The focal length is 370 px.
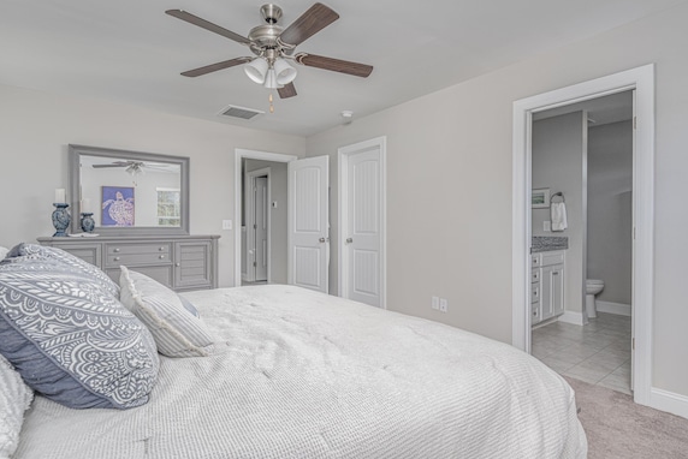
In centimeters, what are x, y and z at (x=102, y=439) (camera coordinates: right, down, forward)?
(-53, 46, 82)

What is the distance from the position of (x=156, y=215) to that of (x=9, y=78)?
171 centimetres

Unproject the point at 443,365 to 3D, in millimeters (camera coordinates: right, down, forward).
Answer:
(340, 468, 1278)

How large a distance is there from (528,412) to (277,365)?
0.87 meters

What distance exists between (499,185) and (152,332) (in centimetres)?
280

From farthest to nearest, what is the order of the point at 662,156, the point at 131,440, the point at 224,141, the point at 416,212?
the point at 224,141
the point at 416,212
the point at 662,156
the point at 131,440

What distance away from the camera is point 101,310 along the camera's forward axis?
1.00m

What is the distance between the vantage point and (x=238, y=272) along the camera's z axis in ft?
15.7

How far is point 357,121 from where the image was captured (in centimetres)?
454

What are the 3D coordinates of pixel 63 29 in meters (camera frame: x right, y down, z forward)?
(-1.82, -1.30, 2.40)

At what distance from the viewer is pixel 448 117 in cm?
352

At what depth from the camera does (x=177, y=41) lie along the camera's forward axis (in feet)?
8.37

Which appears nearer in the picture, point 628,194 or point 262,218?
point 628,194

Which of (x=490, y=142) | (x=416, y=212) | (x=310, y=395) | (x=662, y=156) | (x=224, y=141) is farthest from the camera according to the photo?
(x=224, y=141)

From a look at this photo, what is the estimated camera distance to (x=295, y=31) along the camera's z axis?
1.87 metres

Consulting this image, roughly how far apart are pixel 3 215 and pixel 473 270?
430cm

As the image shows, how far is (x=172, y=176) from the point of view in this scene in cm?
429

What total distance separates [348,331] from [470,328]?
206 cm

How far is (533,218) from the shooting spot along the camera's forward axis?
4.99m

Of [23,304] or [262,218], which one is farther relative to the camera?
[262,218]

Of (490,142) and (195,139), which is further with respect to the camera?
(195,139)

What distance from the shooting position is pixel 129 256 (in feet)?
12.1

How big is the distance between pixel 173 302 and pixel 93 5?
189 centimetres
